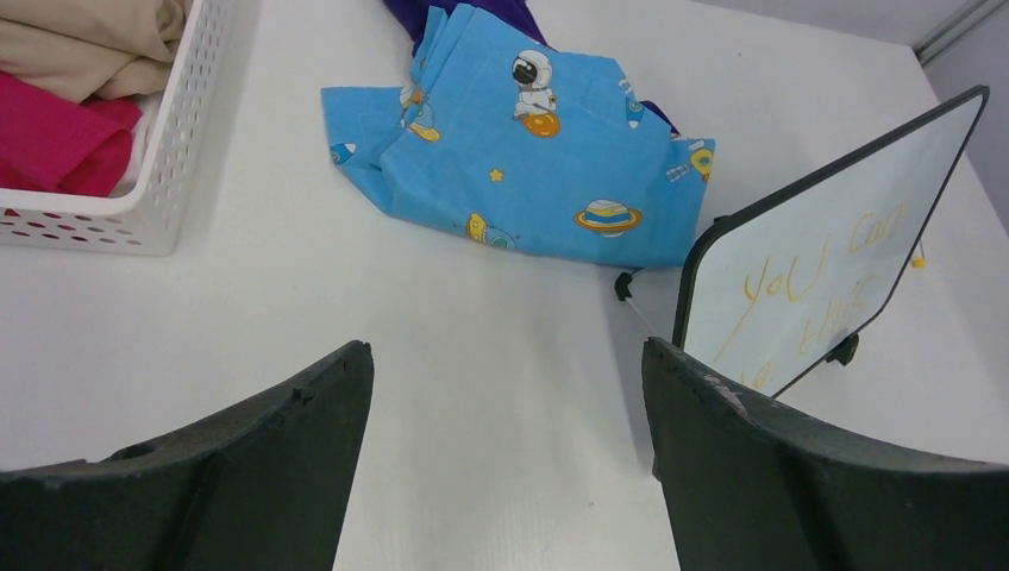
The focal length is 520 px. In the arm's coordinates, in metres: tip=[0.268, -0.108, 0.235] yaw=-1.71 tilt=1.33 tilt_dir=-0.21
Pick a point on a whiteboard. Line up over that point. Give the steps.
Whiteboard: at (793, 270)
Spot straight below the gripper: (419, 453)
Error right in the picture ~ 0.201 m
Error up in the picture ~ 0.093 m
Picture right, in the arm's axes = (cos(yaw), sin(yaw)) = (cos(-1.71), sin(-1.71)) = (-0.139, -0.990)
Picture up, in the arm's axes = (-sin(yaw), cos(yaw)) = (0.990, -0.139)
Move = error right * picture right + error up * picture up = 0.201 * (-0.139, -0.990) + 0.093 * (0.990, -0.139) = (0.064, -0.212) m
Target = tip + move = (0.268, -0.108) + (0.064, -0.212) = (0.332, -0.320) m
Distance to move = sqrt(0.064**2 + (-0.212)**2) = 0.221 m
Lined up to begin with (within 0.02 m)? 0.221 >= 0.02, so no
